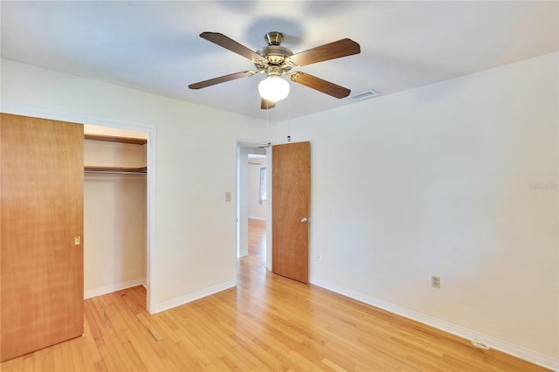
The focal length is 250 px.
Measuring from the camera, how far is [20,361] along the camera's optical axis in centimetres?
210

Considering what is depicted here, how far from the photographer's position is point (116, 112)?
2656mm

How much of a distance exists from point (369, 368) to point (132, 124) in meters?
3.26

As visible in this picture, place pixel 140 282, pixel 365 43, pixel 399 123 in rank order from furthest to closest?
pixel 140 282 > pixel 399 123 > pixel 365 43

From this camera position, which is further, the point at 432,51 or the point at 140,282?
the point at 140,282

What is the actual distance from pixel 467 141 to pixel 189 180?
10.1 ft

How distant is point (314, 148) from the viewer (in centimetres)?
378

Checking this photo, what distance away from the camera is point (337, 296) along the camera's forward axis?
3.35 meters

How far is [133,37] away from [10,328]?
102 inches

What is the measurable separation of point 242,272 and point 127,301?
1681mm

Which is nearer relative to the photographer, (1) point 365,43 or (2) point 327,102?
(1) point 365,43

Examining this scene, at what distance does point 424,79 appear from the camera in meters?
2.52

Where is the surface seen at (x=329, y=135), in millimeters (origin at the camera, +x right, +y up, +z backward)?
(709, 709, -3572)

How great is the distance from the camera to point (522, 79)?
2.15 metres

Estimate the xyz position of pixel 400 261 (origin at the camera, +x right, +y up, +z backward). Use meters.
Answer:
(1.38, -0.86, -2.88)

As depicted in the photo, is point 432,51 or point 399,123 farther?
point 399,123

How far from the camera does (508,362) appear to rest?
2.10 m

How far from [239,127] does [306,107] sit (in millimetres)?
1026

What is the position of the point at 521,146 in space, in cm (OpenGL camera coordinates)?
(208, 34, -217)

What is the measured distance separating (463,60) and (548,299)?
6.81 ft

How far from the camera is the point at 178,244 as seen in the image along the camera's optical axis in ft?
10.3

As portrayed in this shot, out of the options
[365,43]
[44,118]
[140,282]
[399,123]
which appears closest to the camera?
[365,43]

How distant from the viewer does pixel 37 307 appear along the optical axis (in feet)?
7.45
